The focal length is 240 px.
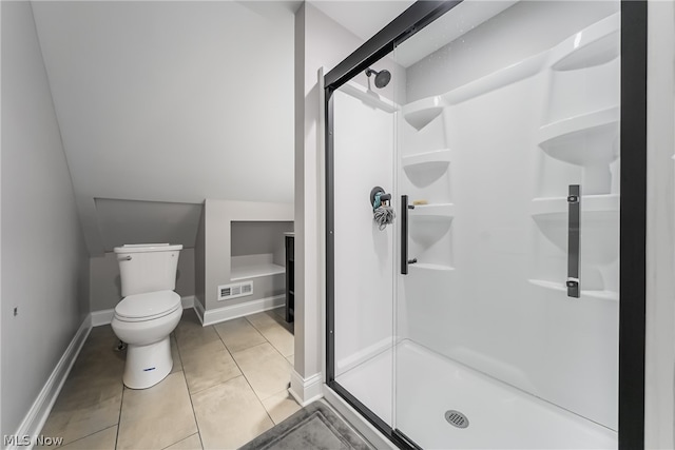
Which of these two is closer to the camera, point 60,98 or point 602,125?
point 602,125

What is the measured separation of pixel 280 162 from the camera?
2.27 meters

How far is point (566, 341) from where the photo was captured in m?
1.20

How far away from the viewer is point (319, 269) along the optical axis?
1.40m

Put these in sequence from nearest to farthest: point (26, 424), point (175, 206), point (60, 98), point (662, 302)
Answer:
point (662, 302)
point (26, 424)
point (60, 98)
point (175, 206)

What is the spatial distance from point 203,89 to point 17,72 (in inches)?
30.2

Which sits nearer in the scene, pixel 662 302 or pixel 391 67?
pixel 662 302

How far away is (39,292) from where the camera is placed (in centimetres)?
124

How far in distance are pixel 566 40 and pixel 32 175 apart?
2.71m

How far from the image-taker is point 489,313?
1.48 metres

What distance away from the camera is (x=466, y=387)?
140cm

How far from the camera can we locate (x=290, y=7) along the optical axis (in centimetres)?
136

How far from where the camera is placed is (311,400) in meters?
1.34

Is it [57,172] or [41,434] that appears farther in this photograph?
[57,172]

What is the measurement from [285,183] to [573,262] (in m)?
2.23

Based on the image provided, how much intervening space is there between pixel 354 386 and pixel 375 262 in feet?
2.45

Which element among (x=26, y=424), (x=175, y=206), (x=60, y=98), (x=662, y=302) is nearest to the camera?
(x=662, y=302)

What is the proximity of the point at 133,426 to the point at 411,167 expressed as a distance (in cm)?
212

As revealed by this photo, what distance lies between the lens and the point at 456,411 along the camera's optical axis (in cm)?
126

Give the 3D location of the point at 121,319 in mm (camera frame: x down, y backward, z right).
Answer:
(565, -1442, -1283)

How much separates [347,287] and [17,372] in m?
1.51

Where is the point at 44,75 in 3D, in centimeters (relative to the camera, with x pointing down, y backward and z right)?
(-79, -127, -153)

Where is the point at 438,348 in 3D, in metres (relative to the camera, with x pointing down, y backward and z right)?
(0.85, -1.67, 0.69)
